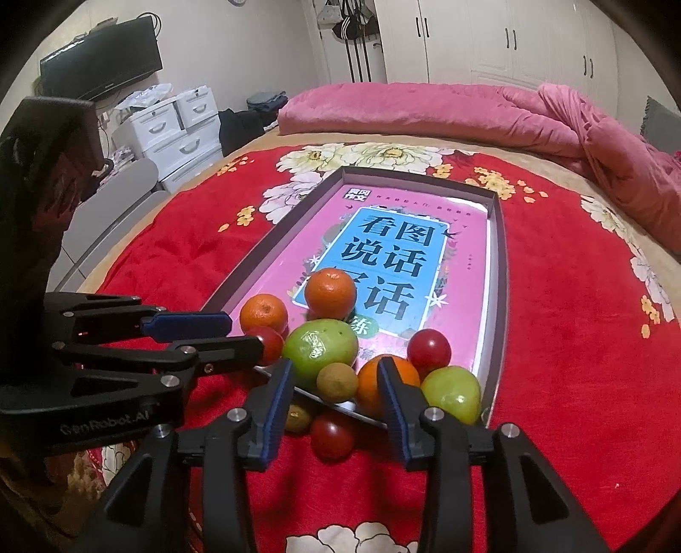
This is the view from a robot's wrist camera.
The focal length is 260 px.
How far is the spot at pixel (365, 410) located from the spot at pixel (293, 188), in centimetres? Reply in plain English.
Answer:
The spot at pixel (365, 410) and the spot at pixel (293, 188) sit about 35.4cm from each other.
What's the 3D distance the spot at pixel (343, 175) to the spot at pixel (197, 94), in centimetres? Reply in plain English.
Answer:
The distance of the spot at pixel (343, 175) from the spot at pixel (197, 94) is about 140.7cm.
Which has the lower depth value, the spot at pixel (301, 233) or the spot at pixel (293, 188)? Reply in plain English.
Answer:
Looking at the spot at pixel (301, 233) and the spot at pixel (293, 188), the camera sits closer to the spot at pixel (301, 233).
